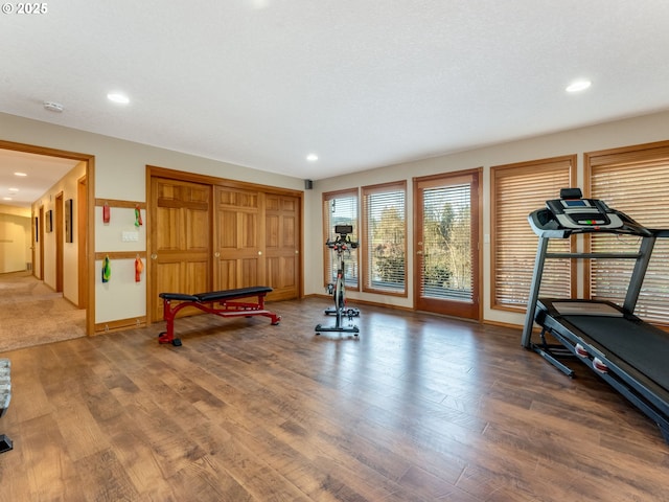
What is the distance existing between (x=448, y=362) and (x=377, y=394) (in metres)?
1.01

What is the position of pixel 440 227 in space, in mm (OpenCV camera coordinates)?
(1694, -376, 4879)

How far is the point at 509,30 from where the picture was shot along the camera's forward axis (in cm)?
199

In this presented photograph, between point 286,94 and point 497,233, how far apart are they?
334cm

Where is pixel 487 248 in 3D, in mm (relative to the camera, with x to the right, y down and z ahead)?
(2194, -37, 4379)

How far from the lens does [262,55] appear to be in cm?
228

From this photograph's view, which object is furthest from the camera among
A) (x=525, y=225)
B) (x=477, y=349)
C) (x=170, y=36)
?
(x=525, y=225)

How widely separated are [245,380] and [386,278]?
11.4ft

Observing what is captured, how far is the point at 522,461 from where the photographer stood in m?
1.62

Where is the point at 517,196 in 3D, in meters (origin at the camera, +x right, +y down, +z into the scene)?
(2.50, -0.75, 4.17)

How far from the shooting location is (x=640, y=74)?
252 centimetres

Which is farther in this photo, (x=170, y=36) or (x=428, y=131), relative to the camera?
(x=428, y=131)

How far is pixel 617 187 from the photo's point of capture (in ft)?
11.6

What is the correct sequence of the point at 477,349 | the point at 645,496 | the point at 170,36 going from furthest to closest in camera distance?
the point at 477,349 > the point at 170,36 > the point at 645,496

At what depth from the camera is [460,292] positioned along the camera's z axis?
185 inches

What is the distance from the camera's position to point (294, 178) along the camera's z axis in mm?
6402

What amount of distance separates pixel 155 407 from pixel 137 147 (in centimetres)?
357

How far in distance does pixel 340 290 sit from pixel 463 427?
239 cm

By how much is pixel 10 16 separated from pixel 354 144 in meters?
3.34

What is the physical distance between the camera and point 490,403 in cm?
221

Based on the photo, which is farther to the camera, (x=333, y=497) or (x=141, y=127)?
(x=141, y=127)

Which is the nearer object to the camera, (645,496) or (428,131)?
(645,496)

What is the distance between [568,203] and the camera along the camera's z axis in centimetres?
313
